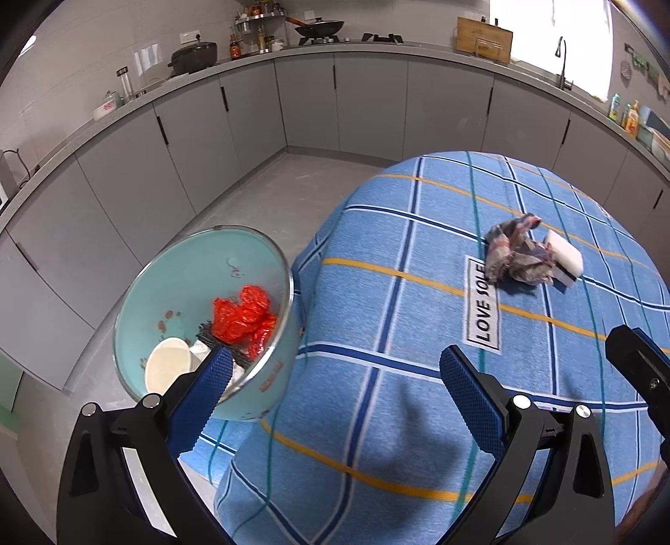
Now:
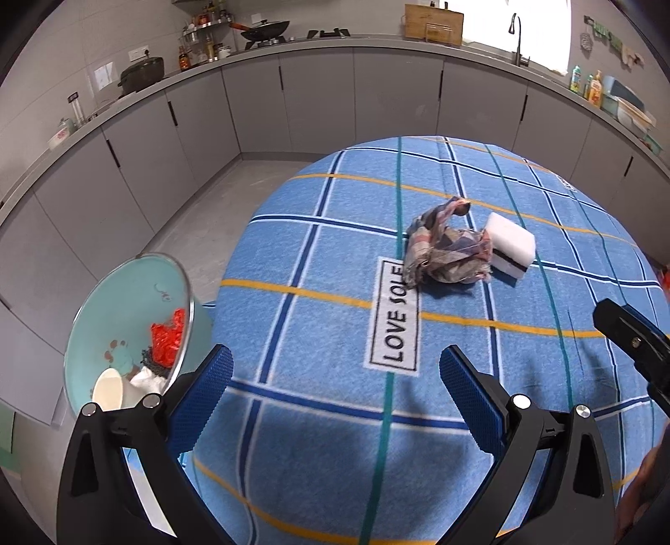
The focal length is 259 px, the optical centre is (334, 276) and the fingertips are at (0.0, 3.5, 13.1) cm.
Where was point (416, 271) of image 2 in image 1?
[499, 269]
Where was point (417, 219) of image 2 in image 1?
[496, 227]
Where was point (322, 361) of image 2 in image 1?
[431, 336]
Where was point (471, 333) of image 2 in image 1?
[535, 325]
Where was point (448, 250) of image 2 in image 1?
[528, 254]
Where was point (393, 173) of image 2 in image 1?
[468, 184]
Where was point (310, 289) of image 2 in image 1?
[415, 275]
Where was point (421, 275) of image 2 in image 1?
[502, 273]
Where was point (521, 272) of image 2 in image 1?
[571, 282]
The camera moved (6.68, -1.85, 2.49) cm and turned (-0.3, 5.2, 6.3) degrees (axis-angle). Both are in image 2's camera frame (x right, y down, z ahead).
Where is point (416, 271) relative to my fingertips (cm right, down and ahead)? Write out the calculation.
Same point in image 1: (499, 269)
Lens distortion: too large to triangulate
Depth by eye ≈ 18.5 cm
Right of the camera = (x − centre x) × depth ÷ focal length = (416 − 334) × 18.5 ÷ 259 = 5.9 cm
Down from the camera = (y − centre y) × depth ÷ focal length = (271 − 276) × 18.5 ÷ 259 = -0.4 cm
From the fingertips = (right, down, depth) − fingertips = (5.9, -0.4, 18.5) − (0.0, 3.5, 13.1) = (5.9, -3.9, 5.4) cm
Is that point where the fingertips would close? no
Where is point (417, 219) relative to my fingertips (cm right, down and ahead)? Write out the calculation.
Same point in image 1: (496, 227)
Lens distortion: too large to triangulate
Depth by eye ≈ 21.1 cm
Right of the camera ≈ 7.1 cm
Down from the camera ≈ -4.9 cm
From the fingertips = (right, down, depth) − fingertips = (7.1, -4.9, 21.1) − (0.0, 3.5, 13.1) = (7.1, -8.4, 8.0) cm
Is that point where the fingertips would close? no
